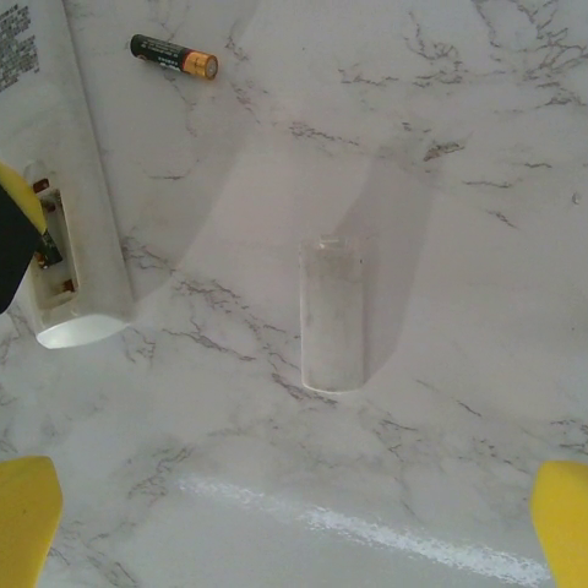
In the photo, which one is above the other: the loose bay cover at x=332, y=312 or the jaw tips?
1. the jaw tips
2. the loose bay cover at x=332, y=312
2.
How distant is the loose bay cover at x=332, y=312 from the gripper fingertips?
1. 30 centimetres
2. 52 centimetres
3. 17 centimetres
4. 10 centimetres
4.
